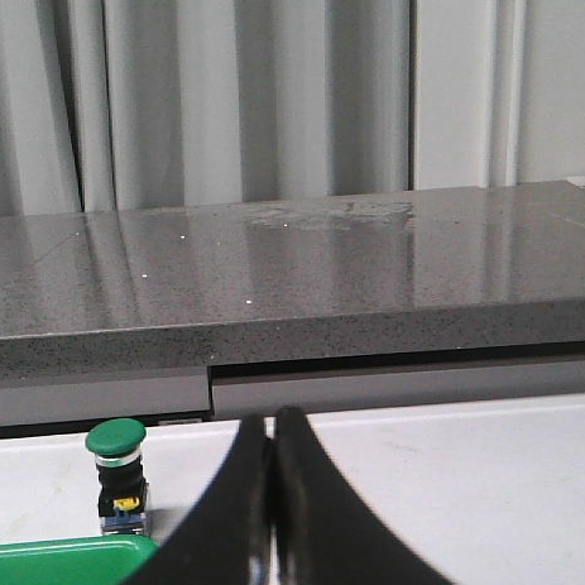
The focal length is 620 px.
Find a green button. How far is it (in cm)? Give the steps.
Location: (116, 436)
Endpoints: (85, 444), (145, 430)
Size in the image = √((145 - 85)² + (444 - 430)²) = 62 px
Real size ≈ 3.8 cm
Depth = focal length · real size / size in the image = 620 · 3.8 / 62 = 38.0 cm
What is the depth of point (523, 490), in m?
0.442
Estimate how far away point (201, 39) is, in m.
1.053
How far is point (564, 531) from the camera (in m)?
0.402
